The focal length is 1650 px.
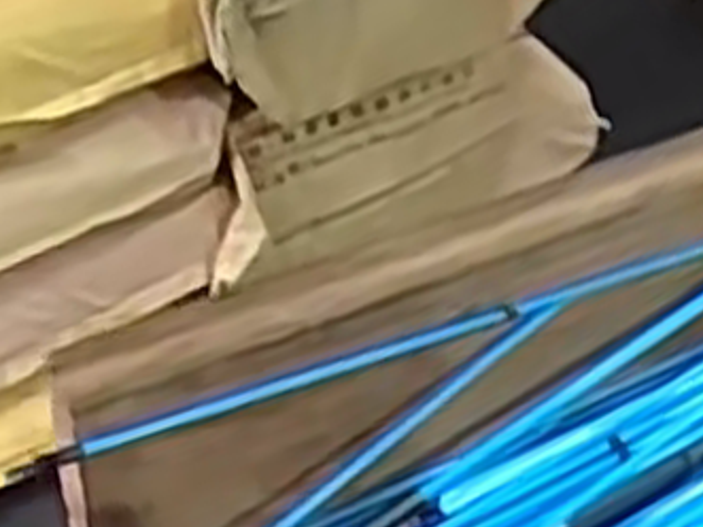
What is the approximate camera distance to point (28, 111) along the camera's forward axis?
55.93 inches

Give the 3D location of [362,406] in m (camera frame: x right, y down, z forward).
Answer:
(0.003, 0.040, 0.464)

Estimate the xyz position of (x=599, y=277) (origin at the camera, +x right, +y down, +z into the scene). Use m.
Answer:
(0.073, 0.004, 0.484)

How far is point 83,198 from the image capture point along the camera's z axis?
1486mm

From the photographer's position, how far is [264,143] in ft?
5.233

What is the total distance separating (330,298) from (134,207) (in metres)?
1.108

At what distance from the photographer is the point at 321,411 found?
0.458 meters

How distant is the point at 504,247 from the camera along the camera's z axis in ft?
1.517

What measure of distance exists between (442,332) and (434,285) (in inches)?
0.58

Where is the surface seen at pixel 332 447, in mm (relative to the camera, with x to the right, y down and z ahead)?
(-5, 52, 473)

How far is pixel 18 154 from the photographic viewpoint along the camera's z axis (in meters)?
1.428

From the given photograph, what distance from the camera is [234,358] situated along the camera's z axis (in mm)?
432

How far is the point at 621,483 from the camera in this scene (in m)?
0.448

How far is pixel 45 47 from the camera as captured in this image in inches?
55.92
